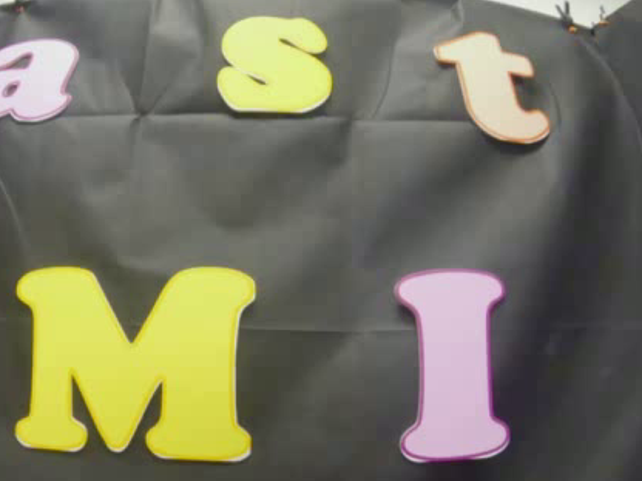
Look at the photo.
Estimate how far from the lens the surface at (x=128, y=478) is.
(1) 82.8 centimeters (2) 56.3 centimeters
(2)
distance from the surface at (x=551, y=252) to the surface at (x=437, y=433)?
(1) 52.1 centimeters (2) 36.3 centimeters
(2)
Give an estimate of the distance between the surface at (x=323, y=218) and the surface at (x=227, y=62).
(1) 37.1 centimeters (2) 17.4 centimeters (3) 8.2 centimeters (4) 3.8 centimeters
(1)
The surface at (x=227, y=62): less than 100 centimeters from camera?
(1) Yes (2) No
(1)
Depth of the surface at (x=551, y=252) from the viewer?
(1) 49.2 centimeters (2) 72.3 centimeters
(2)
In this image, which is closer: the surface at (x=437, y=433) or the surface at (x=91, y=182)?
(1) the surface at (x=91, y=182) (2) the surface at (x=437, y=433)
(2)
